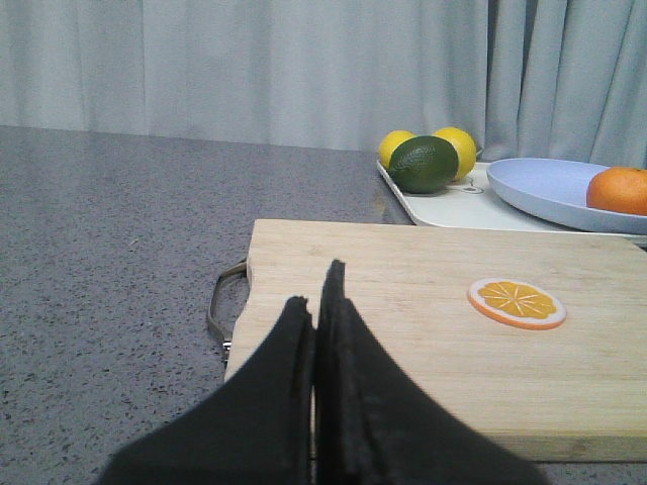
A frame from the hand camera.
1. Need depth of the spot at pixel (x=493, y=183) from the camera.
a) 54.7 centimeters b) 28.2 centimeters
a) 54.7 centimeters
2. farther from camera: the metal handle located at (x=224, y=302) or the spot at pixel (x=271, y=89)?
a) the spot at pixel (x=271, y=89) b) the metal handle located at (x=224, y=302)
a) the spot at pixel (x=271, y=89)
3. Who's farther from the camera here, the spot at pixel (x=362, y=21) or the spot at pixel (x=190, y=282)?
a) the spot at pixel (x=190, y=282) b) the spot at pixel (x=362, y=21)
b) the spot at pixel (x=362, y=21)
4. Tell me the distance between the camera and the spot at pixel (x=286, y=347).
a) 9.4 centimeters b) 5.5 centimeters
a) 9.4 centimeters
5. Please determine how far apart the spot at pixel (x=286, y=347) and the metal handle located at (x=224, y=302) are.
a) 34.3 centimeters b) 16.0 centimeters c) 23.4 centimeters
c) 23.4 centimeters
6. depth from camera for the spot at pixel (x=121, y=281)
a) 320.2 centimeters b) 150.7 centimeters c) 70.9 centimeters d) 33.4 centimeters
d) 33.4 centimeters
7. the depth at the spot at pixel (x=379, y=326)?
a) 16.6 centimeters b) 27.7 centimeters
b) 27.7 centimeters
